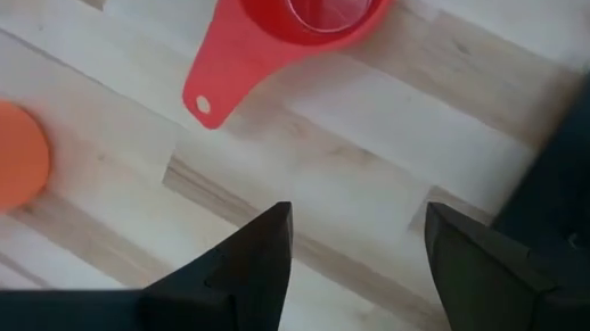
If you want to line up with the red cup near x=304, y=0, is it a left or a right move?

left

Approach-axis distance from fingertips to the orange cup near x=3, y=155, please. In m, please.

0.118

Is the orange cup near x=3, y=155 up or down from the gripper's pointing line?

down

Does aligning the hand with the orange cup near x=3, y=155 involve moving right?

No

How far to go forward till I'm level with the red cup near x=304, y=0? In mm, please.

129

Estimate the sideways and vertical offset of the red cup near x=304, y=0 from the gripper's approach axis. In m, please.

0.023 left, 0.065 up

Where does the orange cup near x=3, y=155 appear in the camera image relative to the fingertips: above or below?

Above

